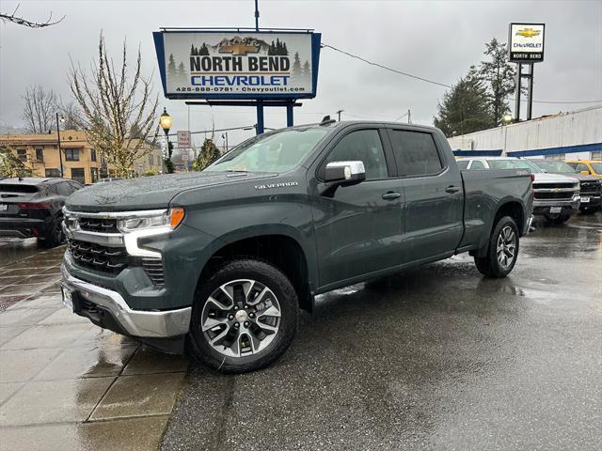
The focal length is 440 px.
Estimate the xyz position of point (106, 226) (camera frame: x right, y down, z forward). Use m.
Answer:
(-1.33, 0.01, 3.04)

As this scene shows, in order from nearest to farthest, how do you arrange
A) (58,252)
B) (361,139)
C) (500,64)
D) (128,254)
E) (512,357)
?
1. (128,254)
2. (512,357)
3. (361,139)
4. (58,252)
5. (500,64)

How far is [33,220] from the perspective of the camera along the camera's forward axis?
9180 millimetres

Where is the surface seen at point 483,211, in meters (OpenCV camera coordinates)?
(2.23, -0.17, 5.44)

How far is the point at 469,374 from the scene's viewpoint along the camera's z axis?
3297 millimetres

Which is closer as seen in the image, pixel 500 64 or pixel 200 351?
pixel 200 351

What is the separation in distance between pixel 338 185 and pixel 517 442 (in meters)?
2.15

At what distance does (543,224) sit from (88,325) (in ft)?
40.6

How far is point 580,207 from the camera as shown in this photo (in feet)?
46.9

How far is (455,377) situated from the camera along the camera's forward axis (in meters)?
3.26

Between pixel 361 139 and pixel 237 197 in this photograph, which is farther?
pixel 361 139

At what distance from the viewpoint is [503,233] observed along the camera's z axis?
5.87 metres

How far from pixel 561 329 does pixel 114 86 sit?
17.5 metres

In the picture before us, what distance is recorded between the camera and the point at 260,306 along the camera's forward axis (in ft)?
10.9

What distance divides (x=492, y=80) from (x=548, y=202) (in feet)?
198

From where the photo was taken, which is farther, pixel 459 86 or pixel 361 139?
pixel 459 86

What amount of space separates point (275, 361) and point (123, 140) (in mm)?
15021

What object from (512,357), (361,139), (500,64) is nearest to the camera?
(512,357)

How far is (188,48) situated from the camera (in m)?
16.0

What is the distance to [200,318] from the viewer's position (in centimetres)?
314

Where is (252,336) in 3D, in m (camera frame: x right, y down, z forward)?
(-0.36, 0.84, 3.34)

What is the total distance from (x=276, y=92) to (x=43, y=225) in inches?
384

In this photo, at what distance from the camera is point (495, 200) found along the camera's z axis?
5.60m
